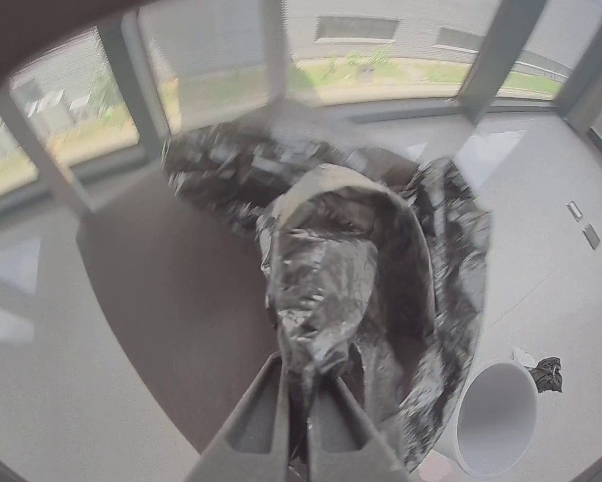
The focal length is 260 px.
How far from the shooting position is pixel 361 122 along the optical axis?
0.981 metres

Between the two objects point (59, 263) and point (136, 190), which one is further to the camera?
point (59, 263)

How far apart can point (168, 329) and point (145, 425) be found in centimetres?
50.9

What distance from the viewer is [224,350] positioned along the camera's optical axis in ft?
0.635

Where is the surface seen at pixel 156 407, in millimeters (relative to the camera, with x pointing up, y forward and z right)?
(-397, 490, -332)

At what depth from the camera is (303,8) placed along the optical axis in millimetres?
583

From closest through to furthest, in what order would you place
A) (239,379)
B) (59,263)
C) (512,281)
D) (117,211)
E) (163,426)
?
(239,379) → (117,211) → (163,426) → (59,263) → (512,281)

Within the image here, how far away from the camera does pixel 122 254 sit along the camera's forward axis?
0.223 meters

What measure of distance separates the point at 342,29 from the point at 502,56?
0.815 metres

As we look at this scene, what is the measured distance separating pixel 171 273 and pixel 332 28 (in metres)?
0.875

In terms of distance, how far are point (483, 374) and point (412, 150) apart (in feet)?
2.784

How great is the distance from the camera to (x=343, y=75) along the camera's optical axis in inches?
33.33

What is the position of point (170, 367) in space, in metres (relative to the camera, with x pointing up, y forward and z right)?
(-0.105, 0.184, -0.105)

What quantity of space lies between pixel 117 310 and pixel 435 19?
1269mm

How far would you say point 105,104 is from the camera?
0.575m

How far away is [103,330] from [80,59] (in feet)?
2.373

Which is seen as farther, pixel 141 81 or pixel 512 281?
pixel 512 281

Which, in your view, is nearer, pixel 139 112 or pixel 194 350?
pixel 194 350

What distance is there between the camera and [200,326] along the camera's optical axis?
0.201m

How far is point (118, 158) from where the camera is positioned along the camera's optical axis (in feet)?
2.326

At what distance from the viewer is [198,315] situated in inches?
8.06

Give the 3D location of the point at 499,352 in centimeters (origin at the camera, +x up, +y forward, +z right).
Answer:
(-34.3, 62.9, 59.8)

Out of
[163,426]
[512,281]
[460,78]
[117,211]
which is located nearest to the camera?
[117,211]
